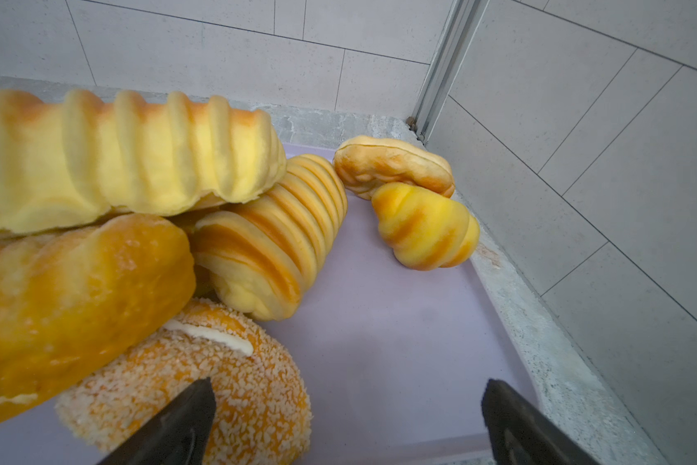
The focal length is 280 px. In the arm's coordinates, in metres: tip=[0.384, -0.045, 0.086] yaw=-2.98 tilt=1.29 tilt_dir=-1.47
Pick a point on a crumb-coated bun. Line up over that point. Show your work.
Crumb-coated bun: at (238, 378)
Where the gripper would land: (316, 450)
Offset right in the image ≈ -0.038 m
Offset up in the image ≈ 0.010 m
Image right, in the arm's axes = (cos(yaw), sin(yaw)) = (cos(-2.98), sin(-2.98)) = (-0.987, -0.161)
Image up, in the arm's axes = (-sin(yaw), cos(yaw)) = (0.161, -0.987)
Move = offset right × image right + offset up × image up = -0.038 × (-0.987, -0.161) + 0.010 × (0.161, -0.987) = (0.039, -0.004) m
Goal = tip + move = (0.384, -0.045) + (0.039, -0.004) = (0.423, -0.049) m
Length of the move = √(0.039² + (-0.004)²) = 0.039 m
Lined up before moving (within 0.02 m)? 0.039 ≥ 0.02, so no
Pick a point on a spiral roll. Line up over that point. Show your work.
Spiral roll: at (272, 246)
Where the gripper would land: (316, 450)
Offset right in the image ≈ -0.034 m
Offset up in the image ≈ 0.061 m
Image right, in the arm's axes = (cos(yaw), sin(yaw)) = (cos(-2.98), sin(-2.98)) = (-0.987, -0.161)
Image up, in the arm's axes = (-sin(yaw), cos(yaw)) = (0.161, -0.987)
Move = offset right × image right + offset up × image up = -0.034 × (-0.987, -0.161) + 0.061 × (0.161, -0.987) = (0.043, -0.055) m
Goal = tip + move = (0.384, -0.045) + (0.043, -0.055) = (0.427, -0.100) m
Length of the move = √(0.043² + (-0.055)²) = 0.070 m
Lined up before moving (within 0.02 m)? 0.070 ≥ 0.02, so no
